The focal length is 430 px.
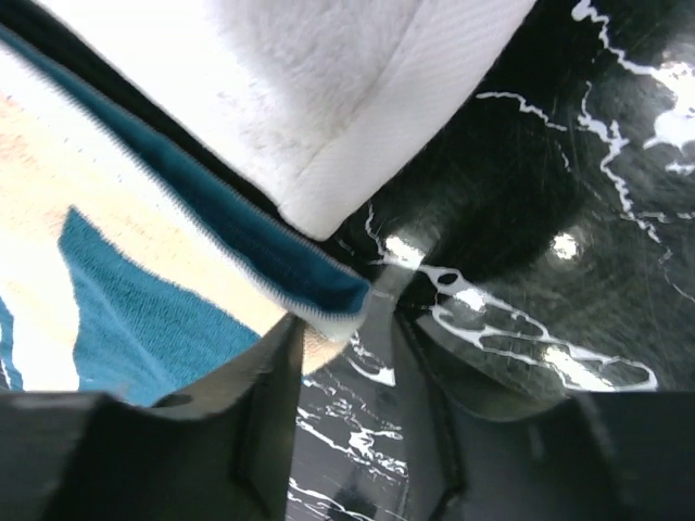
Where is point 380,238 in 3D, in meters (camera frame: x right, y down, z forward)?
(0.009, -0.008, 0.128)

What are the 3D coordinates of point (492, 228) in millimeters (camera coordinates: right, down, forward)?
(37, -10, 112)

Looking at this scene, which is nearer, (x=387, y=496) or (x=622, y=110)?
(x=622, y=110)

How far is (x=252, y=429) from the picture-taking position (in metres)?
0.071

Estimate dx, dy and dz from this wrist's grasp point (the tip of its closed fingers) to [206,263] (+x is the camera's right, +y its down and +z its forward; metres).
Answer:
(-0.050, -0.020, 0.003)

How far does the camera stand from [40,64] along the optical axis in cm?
11.9

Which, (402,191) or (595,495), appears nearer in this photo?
(595,495)

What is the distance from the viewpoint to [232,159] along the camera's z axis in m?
0.119

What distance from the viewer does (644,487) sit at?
0.030 meters

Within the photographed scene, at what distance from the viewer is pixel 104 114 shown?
12.3 cm

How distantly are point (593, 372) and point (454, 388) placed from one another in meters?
0.078

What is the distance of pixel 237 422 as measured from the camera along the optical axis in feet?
0.204

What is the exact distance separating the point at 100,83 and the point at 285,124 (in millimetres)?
62

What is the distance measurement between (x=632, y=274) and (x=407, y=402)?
0.213ft

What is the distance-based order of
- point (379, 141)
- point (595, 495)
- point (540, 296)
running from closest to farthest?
point (595, 495), point (379, 141), point (540, 296)

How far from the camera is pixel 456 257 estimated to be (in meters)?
0.122

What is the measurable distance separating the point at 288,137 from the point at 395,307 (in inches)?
2.72

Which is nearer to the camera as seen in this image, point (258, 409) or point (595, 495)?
point (595, 495)

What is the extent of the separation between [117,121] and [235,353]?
101 mm

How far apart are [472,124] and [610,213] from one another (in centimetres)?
3.8

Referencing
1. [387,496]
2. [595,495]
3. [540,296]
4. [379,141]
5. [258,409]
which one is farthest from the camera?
[387,496]

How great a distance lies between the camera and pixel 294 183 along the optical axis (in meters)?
0.117

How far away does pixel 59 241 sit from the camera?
0.562ft

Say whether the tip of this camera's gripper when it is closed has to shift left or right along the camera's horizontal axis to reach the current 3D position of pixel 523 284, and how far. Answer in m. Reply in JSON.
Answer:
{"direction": "right", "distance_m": 0.051}

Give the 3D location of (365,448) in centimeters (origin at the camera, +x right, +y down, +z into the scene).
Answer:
(0.8, 10.4, 24.1)

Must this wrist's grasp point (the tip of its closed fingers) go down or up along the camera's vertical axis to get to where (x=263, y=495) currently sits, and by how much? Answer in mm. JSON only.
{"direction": "down", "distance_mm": 24}

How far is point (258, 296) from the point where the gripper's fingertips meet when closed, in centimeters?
3.2
